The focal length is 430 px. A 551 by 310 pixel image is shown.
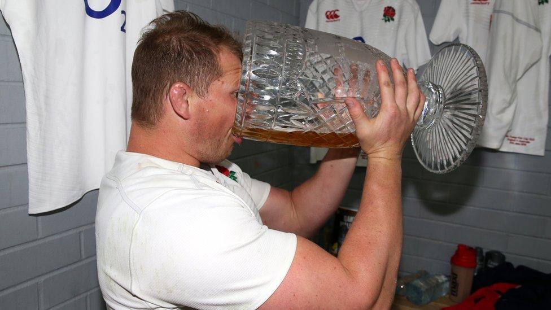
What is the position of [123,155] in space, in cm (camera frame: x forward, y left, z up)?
(87, 30, 0)

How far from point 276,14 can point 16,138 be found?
157cm

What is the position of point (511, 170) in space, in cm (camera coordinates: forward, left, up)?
(220, -119, -8)

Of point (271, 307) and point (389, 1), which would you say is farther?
point (389, 1)

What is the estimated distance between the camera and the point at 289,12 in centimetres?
254

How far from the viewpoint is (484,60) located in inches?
81.0

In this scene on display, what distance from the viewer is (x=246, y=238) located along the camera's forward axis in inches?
27.2

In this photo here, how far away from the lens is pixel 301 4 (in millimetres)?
2627

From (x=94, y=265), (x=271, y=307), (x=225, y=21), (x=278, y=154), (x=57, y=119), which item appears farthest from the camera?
(x=278, y=154)

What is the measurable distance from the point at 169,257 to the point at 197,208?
88 millimetres

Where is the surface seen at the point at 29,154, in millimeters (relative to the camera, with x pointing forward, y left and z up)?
(1162, 659, 2)

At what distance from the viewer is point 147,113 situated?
88 centimetres

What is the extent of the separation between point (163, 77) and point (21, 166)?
65 cm

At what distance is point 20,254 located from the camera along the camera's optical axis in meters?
1.24

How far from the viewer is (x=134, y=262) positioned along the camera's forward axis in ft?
2.36

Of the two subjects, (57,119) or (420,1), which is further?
(420,1)

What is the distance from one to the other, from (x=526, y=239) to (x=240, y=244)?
203 cm

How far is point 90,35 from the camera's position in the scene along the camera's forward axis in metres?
1.25

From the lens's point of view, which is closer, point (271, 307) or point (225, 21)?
point (271, 307)

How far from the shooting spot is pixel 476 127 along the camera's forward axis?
899 millimetres

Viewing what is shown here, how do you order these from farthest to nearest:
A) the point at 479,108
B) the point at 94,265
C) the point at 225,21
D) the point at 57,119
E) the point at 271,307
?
the point at 225,21, the point at 94,265, the point at 57,119, the point at 479,108, the point at 271,307

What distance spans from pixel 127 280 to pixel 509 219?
2.07 m

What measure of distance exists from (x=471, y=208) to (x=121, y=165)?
1.97 meters
